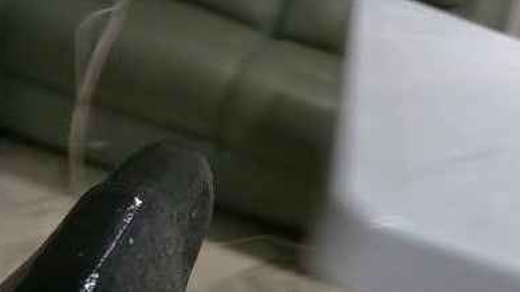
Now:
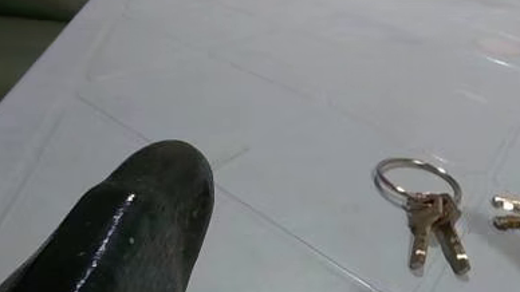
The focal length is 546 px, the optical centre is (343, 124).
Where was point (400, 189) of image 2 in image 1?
out of view
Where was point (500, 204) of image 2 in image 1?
out of view
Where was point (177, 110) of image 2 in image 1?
[440, 116]
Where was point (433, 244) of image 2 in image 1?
out of view
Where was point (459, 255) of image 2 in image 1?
out of view
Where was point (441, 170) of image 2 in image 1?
out of view
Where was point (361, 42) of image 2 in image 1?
out of view
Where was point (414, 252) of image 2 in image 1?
out of view
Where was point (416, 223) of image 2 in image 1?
out of view
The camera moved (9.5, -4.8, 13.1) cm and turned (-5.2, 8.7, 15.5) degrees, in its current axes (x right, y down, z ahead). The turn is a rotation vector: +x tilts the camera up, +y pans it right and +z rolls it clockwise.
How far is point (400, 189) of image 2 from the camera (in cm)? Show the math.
In image 1: out of view, so can't triangulate
Depth by eye ≈ 26.0 cm
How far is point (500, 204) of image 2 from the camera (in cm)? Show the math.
In image 1: out of view, so can't triangulate
Depth by eye ≈ 26.4 cm
